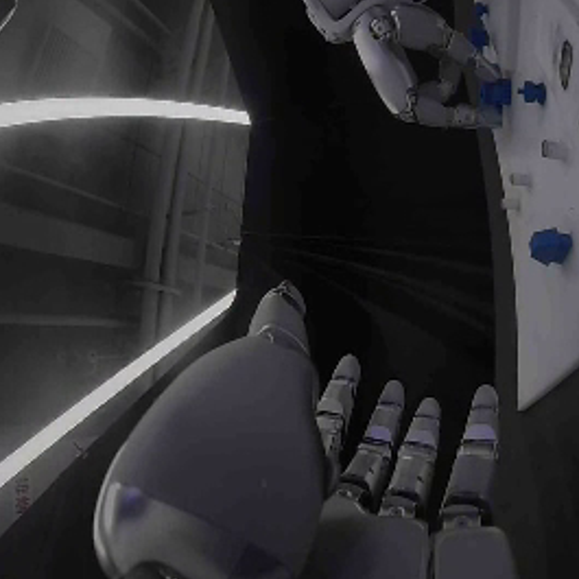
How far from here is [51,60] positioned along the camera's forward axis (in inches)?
57.60

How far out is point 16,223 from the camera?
1.422 m

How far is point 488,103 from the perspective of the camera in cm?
22.5

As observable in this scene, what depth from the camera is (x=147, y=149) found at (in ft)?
8.016

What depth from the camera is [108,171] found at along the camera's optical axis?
2108 millimetres

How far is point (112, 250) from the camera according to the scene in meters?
2.071

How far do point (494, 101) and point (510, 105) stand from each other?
0.074 feet

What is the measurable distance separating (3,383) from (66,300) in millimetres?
661

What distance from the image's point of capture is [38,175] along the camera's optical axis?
1.591m

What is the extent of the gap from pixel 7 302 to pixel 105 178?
1101 millimetres

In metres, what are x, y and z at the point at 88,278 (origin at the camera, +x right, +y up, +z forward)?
(-1.496, 0.085, 1.939)

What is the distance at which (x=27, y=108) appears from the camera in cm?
104.8

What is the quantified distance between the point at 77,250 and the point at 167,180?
0.918 meters

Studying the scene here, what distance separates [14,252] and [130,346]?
1151mm

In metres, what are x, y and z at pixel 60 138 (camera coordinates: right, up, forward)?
(-1.660, 0.922, 1.713)

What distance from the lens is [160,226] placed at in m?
2.360

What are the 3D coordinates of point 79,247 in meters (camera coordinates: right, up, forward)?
(-1.497, 0.261, 1.830)

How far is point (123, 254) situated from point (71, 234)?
46.5cm
